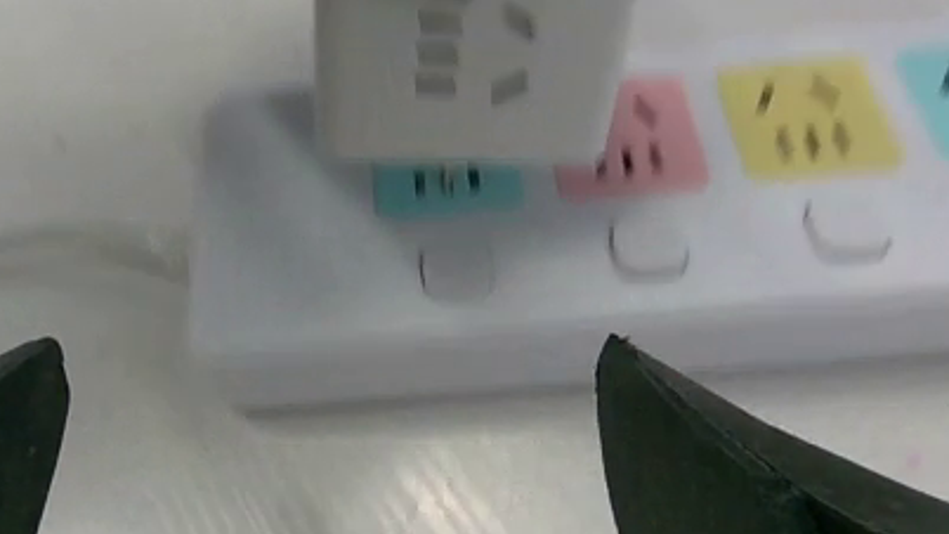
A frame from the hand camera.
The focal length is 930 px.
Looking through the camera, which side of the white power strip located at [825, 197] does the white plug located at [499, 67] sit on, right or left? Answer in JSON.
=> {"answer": "left"}
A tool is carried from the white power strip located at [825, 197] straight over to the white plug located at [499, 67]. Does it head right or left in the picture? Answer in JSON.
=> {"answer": "left"}
